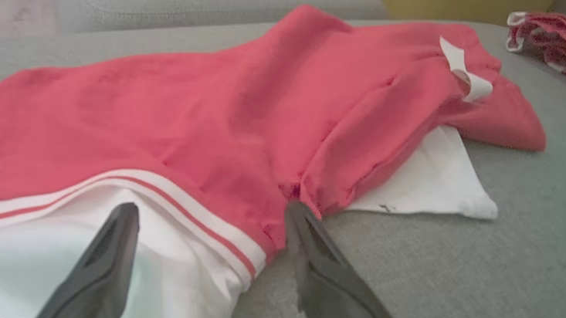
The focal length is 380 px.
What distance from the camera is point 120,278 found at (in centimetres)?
7.7

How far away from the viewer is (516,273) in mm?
205

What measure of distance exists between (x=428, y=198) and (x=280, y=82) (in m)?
0.111

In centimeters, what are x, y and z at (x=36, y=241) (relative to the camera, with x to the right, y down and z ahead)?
(-9.3, 3.1, 12.7)

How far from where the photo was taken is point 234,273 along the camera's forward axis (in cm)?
14.4

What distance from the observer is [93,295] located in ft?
0.221

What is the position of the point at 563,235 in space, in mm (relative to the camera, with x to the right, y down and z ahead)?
(155, 44, 235)

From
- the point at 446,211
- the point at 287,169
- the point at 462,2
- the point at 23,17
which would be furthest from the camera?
the point at 23,17

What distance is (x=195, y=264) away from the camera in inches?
4.46

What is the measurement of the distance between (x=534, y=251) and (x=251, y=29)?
30.4cm

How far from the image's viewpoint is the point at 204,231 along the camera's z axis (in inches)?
5.78

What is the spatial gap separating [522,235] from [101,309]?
0.227 metres

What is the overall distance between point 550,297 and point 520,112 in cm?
13.0

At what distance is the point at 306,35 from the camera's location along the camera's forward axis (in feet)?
0.987

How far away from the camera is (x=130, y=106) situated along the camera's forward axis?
0.687 feet

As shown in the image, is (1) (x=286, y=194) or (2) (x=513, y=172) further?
(2) (x=513, y=172)

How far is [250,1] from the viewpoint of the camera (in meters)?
0.594

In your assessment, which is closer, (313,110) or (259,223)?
(259,223)

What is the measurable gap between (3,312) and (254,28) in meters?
0.346

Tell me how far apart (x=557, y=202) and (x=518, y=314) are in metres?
0.100

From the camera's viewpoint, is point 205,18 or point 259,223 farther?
point 205,18

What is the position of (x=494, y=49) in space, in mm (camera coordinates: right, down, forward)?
(230, -120, 469)

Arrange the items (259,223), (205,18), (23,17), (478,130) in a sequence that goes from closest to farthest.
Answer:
(259,223) → (478,130) → (205,18) → (23,17)
